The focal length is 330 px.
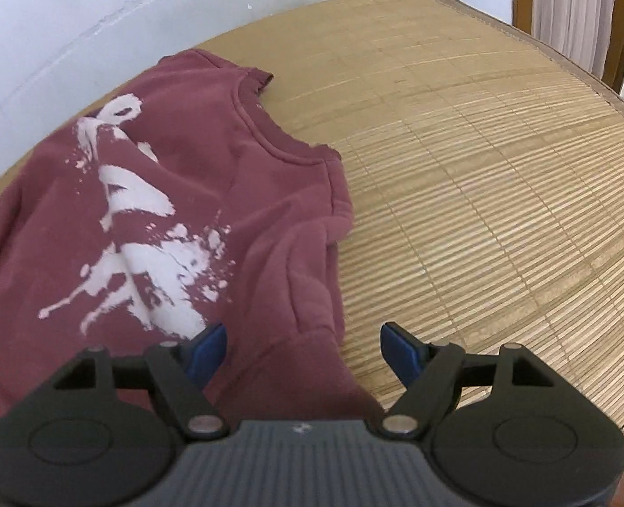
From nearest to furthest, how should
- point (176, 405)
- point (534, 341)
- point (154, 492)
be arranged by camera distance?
point (154, 492), point (176, 405), point (534, 341)

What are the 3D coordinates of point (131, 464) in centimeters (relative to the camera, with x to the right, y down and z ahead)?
(-3.2, 3.6, 4.3)

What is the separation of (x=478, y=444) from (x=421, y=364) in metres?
0.05

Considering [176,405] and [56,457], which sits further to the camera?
[176,405]

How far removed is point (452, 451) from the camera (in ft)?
0.16

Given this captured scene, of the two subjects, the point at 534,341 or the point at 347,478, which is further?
the point at 534,341

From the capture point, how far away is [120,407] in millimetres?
58

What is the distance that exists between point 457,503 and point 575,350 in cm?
18.2

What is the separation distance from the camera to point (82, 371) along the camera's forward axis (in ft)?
0.25

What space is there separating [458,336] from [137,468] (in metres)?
0.18

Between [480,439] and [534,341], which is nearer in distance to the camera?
[480,439]

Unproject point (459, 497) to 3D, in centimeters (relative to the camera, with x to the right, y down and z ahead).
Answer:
(2.4, 3.8, 3.8)

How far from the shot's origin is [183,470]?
0.04 metres

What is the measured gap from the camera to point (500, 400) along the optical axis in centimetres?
6.1

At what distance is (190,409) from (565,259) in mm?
242

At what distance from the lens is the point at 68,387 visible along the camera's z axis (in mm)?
69

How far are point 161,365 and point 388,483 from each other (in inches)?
2.65

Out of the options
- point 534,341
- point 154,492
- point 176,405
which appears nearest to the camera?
point 154,492

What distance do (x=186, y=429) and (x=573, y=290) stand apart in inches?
9.18

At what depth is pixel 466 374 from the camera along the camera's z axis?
89 mm

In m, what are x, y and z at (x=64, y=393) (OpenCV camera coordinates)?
(-0.060, 0.032, 0.058)

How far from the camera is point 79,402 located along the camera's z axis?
5.6 centimetres

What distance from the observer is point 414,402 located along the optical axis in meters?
0.07
